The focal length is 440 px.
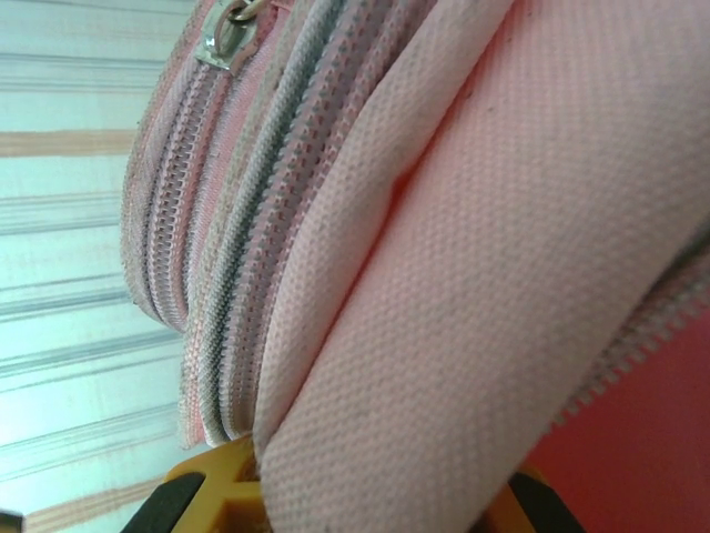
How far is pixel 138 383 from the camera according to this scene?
653 mm

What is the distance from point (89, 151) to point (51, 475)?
46.1cm

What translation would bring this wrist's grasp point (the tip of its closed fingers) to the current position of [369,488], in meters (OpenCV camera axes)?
(0.001, -0.008, -0.044)

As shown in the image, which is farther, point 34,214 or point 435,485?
point 34,214

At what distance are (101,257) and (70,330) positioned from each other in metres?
0.11

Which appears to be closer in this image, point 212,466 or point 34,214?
point 212,466

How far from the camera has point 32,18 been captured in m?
0.58

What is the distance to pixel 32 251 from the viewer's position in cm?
59.5

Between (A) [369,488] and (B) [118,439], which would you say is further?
(B) [118,439]

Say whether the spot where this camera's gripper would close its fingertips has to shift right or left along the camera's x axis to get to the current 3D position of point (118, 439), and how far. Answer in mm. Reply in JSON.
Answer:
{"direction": "left", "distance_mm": 349}

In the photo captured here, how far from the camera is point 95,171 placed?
0.62 meters

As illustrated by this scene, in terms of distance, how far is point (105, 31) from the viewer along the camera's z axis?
0.61 metres

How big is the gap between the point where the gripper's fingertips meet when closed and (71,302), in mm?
657

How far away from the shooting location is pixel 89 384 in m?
0.63

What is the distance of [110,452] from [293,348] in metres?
0.73

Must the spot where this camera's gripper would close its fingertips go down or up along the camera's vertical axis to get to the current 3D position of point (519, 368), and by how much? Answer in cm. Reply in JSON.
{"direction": "up", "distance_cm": 2.3}

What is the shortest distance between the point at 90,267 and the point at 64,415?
21.4 centimetres

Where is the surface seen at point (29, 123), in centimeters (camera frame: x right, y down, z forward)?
(-43.6, -18.9, 58.5)

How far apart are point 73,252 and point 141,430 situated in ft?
0.92

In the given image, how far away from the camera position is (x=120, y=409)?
645 millimetres

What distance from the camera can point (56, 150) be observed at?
1.967 feet

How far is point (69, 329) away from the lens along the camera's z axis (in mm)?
616

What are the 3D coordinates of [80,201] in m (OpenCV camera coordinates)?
(-0.386, -0.088, 0.615)

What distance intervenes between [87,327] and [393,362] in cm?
69.6

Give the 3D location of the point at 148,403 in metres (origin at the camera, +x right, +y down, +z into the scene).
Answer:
(-0.310, 0.212, 0.660)
